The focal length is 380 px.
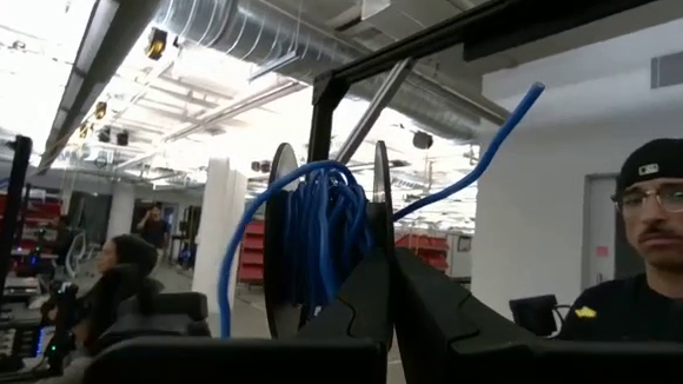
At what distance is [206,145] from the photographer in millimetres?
5111

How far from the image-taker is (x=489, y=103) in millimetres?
3511

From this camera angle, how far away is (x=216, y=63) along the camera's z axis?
3.499m

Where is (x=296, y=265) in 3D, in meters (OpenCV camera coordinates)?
(-0.014, 0.022, 0.116)

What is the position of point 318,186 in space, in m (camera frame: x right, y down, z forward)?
(-0.007, -0.002, 0.120)

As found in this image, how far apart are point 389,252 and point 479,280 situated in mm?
3896

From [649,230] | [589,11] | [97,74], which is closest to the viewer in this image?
[589,11]

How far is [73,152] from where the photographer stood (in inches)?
188.28

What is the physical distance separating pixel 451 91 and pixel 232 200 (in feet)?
9.860

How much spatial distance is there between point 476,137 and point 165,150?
389.2cm

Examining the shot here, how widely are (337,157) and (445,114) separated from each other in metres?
3.286

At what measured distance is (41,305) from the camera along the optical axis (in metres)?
2.540

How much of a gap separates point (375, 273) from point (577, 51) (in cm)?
393.3

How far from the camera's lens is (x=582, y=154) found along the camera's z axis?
3.146 m

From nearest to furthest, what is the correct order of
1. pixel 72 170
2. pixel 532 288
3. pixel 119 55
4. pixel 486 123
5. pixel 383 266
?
pixel 383 266
pixel 119 55
pixel 532 288
pixel 486 123
pixel 72 170

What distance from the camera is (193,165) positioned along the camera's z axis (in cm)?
513.5

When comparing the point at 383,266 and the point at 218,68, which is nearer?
the point at 383,266

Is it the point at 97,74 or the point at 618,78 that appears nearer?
the point at 97,74

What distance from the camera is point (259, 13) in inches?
100.39

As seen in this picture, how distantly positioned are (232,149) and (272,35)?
2590 millimetres

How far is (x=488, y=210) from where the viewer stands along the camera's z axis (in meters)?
3.663

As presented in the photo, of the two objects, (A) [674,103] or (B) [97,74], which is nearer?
(B) [97,74]

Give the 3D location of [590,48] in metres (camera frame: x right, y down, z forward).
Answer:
(2.105, -1.208, 3.159)
